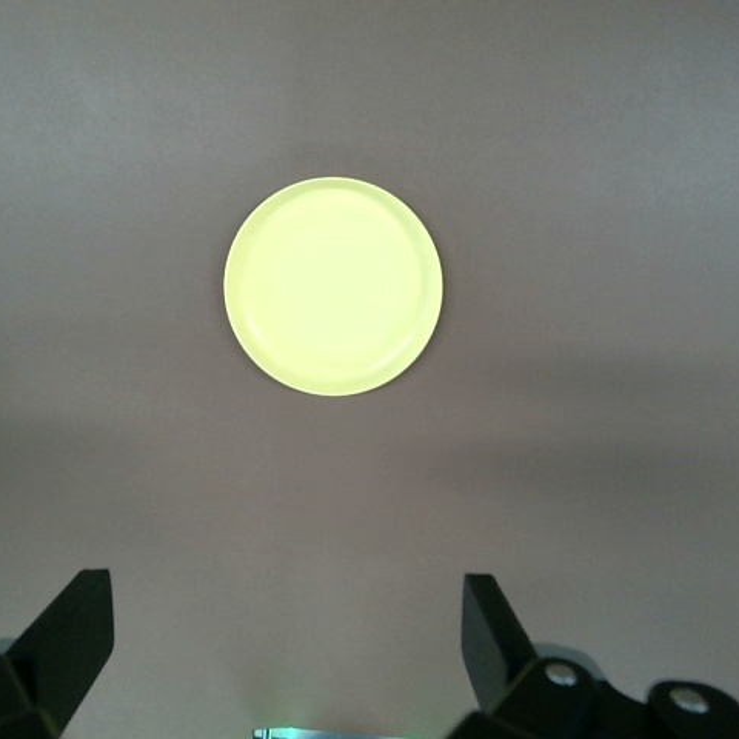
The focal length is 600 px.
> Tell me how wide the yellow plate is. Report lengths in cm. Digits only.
18.5
